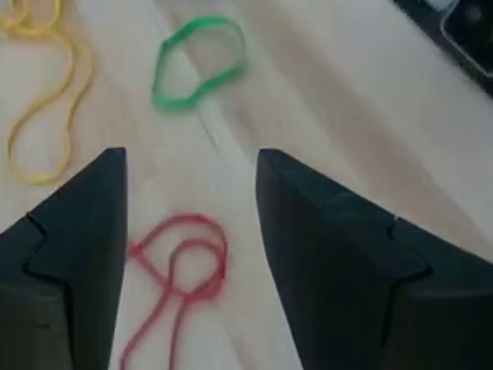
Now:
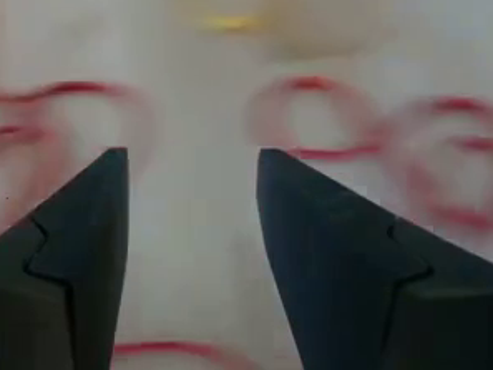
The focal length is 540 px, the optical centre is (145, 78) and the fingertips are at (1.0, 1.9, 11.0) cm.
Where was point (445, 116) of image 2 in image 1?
[177, 227]
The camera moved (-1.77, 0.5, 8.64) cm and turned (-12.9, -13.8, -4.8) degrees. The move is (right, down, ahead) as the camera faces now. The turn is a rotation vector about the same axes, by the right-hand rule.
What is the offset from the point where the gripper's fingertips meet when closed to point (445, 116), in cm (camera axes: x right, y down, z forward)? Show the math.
Same point in image 1: (177, 227)
Lens distortion: small
With the camera's turn undone = (177, 227) rotated by (12.9, 13.8, 4.8) degrees = (301, 113)
Disparity in x = 301 - 445 = -144 px
Pixels from centre = 301 - 145 = 156 px
Depth = (focal length * move right - pixels from centre * move ahead) / disparity = (540 * (-1.77) - 156 * 8.64) / (-144) = (-955.8 - 1347.84) / (-144) = -2303.64 / (-144) = 16.0 cm
Right of the camera = (x - centre x) * depth / focal length = (445 - 145) * 16.0 / 540 = 8.9 cm
Down from the camera = (y - centre y) * depth / focal length = (116 - 78) * 16.0 / 540 = 1.1 cm
Offset = (right, down, depth) - fingertips = (8.9, 1.1, 16.0) - (1.0, 1.9, 11.0) = (7.9, -0.8, 5.0) cm
If I closed now, would that point be between the fingertips? no
